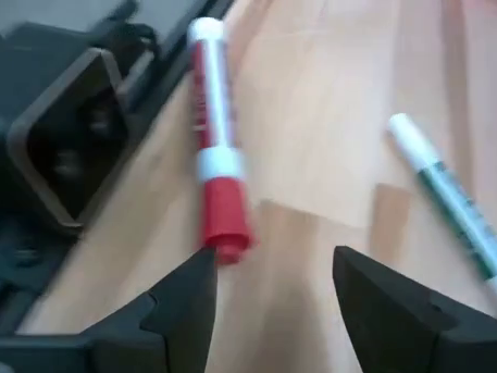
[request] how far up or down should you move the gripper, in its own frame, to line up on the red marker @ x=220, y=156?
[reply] Up 1.0 inches.
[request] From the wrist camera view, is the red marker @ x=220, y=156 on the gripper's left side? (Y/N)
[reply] Y.
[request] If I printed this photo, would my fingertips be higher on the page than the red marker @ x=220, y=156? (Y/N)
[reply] N.
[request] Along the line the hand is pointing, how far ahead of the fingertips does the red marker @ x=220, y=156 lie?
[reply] Roughly 1.2 inches.
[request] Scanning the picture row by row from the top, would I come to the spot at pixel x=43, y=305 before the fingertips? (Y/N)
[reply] N.
